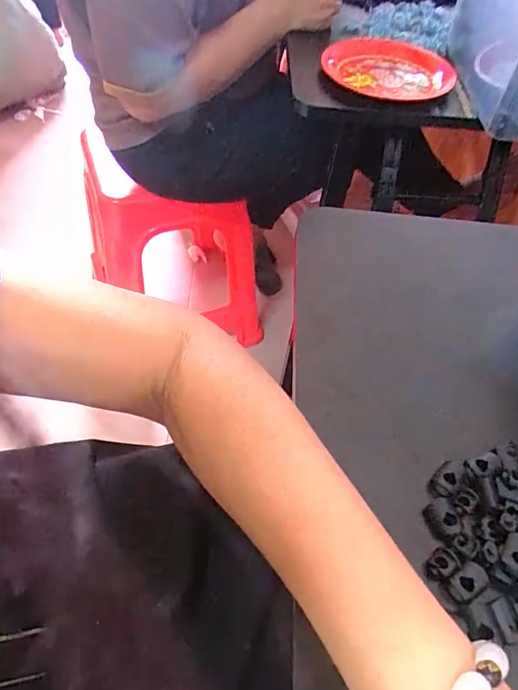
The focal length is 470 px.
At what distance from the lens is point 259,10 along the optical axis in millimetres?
582

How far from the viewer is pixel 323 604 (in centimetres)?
17.1

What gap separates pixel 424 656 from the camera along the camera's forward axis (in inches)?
6.12

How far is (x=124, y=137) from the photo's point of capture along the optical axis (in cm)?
71.4

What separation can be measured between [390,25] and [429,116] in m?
0.226

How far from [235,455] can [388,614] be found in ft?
0.278

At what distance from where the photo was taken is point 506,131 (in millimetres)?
523

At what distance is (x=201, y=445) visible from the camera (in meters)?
0.224

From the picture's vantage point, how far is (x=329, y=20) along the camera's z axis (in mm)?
647

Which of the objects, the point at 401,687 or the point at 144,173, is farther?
the point at 144,173

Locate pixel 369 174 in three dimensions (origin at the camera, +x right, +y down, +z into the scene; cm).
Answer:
(15.9, -24.5, 67.4)

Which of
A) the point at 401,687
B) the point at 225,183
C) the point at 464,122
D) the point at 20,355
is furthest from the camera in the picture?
the point at 225,183

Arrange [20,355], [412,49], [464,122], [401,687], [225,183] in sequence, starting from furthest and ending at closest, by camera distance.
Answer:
[225,183], [412,49], [464,122], [20,355], [401,687]

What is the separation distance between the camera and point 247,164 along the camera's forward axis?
2.364 ft

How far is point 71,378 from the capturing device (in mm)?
222

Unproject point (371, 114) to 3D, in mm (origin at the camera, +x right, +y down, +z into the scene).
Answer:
(134, -275, 556)

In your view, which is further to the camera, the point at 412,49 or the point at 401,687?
the point at 412,49

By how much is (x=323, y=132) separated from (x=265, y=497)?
0.537m

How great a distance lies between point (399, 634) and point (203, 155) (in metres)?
0.693

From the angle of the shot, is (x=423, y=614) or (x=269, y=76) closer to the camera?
(x=423, y=614)

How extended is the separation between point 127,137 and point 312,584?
70.7cm

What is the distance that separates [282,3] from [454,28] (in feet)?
0.744

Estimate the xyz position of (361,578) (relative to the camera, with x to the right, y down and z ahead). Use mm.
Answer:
(38, 86, 172)
